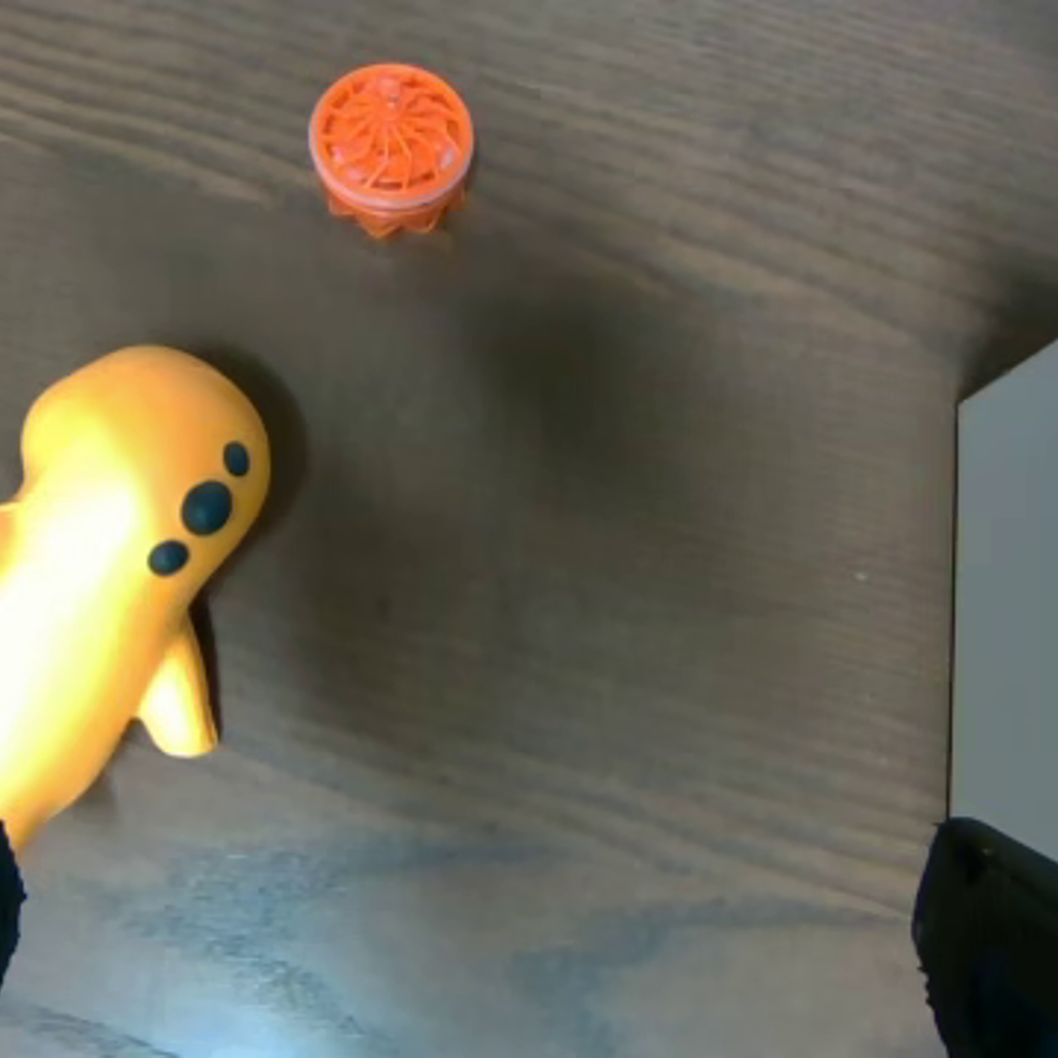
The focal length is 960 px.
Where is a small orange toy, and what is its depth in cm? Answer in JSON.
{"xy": [386, 145], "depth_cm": 29.7}
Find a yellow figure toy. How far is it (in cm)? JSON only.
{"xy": [66, 601], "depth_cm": 22.1}
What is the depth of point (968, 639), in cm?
29.1
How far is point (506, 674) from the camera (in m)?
0.28
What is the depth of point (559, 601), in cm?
29.0
